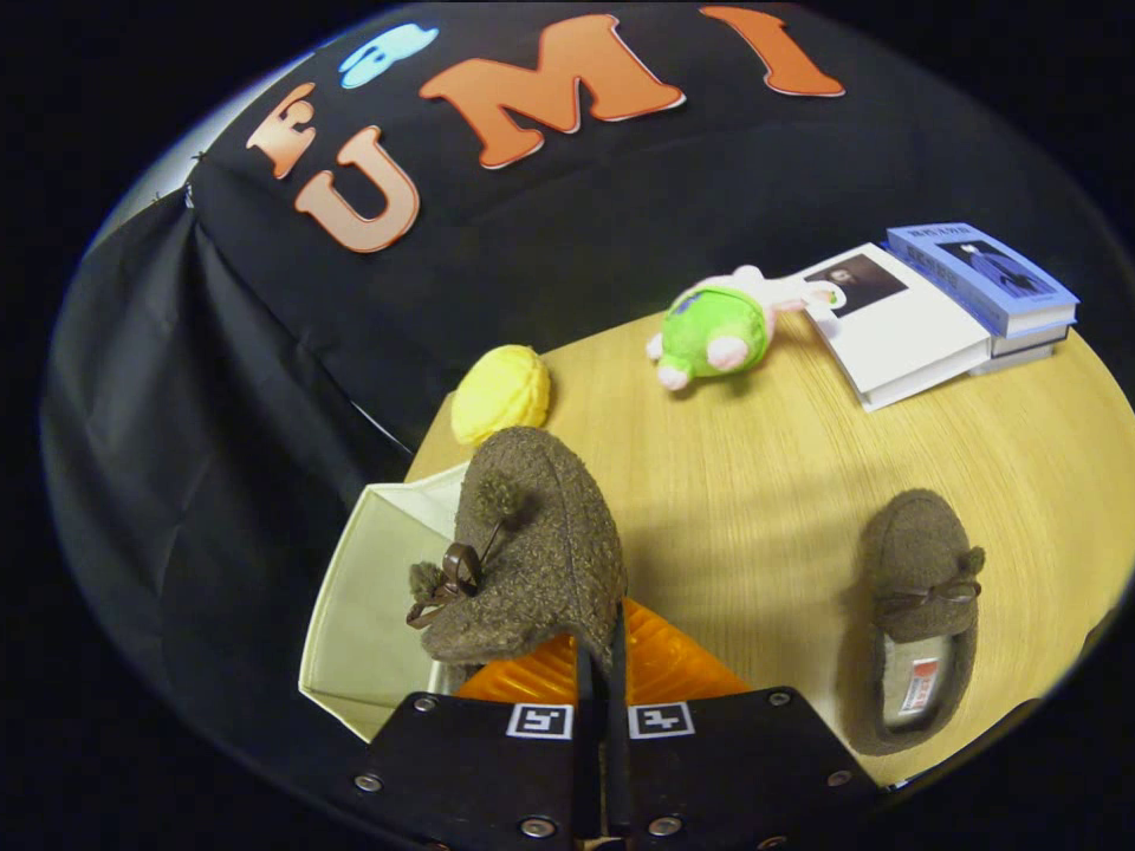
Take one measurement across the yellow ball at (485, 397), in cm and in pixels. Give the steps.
Real size: about 15.3 cm
Opposite edges: (448, 409), (550, 377)
Size in the image = sqrt((550 - 448)^2 + (409 - 377)^2) = 107 px
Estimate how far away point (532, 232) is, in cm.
57.8
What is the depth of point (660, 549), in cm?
33.7
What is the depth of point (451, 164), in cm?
46.6
